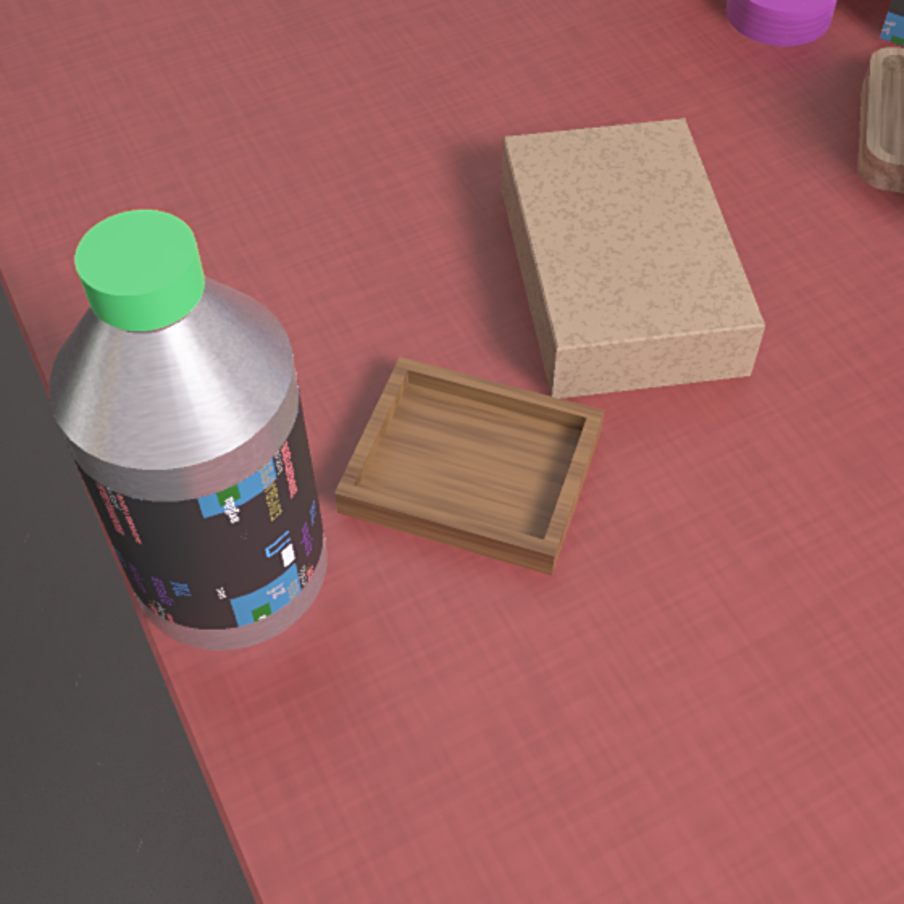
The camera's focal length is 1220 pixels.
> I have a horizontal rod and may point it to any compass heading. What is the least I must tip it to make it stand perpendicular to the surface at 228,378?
35°.
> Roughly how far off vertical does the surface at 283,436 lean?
0°.
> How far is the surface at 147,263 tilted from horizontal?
0°.
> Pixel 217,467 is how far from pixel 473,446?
6 inches.
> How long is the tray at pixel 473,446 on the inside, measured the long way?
3 inches.
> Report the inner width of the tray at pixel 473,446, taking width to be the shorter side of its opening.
2 inches.
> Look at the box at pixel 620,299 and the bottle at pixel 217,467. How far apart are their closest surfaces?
4 inches.
